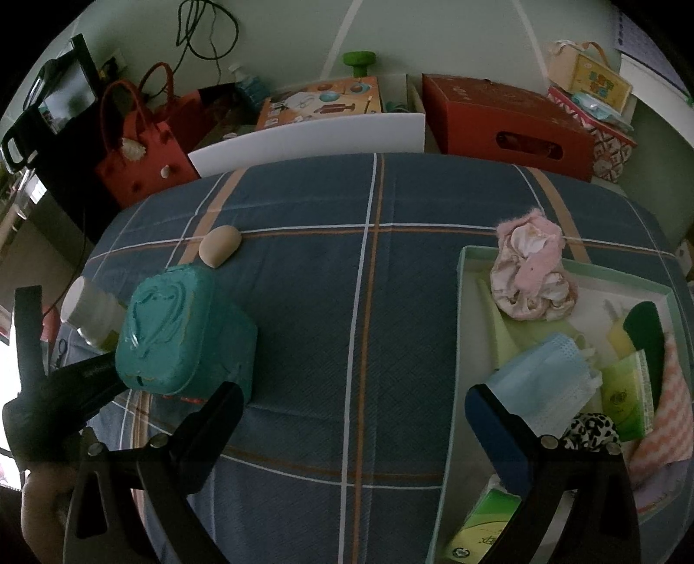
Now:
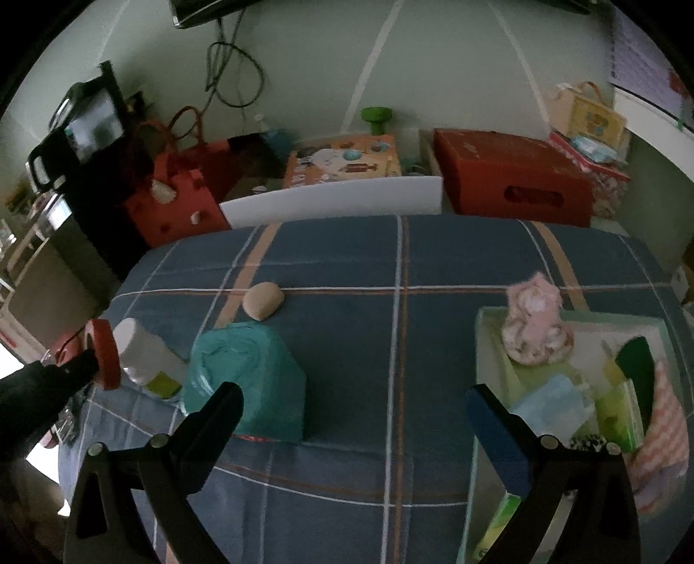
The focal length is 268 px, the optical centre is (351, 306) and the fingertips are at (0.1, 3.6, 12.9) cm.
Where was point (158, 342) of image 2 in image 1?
[110, 298]
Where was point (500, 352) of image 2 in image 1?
[488, 302]
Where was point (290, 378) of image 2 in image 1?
[235, 330]
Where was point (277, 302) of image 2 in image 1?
[233, 246]
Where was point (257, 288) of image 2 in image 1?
[214, 233]
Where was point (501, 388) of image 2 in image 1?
[488, 347]
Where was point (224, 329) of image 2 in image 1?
[159, 275]
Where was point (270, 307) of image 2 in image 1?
[225, 252]
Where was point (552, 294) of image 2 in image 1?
[552, 235]
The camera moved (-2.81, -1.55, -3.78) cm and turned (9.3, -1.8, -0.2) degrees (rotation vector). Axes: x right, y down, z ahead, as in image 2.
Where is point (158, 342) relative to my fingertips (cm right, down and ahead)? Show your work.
In image 1: (110, 298)
Lens distortion: too large to triangulate
Depth by eye ≈ 22.2 cm
Right of the camera ≈ -20.0 cm
Down from the camera ≈ 3.7 cm
Offset = (right, down, depth) − fingertips = (-20.0, 3.7, 22.2) − (0.1, 3.6, 12.9) = (-20.1, 0.1, 9.3) cm
Between the fingers? no
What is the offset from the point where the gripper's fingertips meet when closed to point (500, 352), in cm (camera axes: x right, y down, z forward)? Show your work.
In image 1: (488, 302)
Lens distortion: too large to triangulate
Depth by eye ≈ 21.4 cm
Right of the camera ≈ 13.6 cm
Down from the camera ≈ 4.2 cm
Offset = (right, down, depth) − fingertips = (13.6, 4.2, 21.4) − (0.1, 3.6, 12.9) = (13.5, 0.6, 8.5) cm
Between the fingers? no
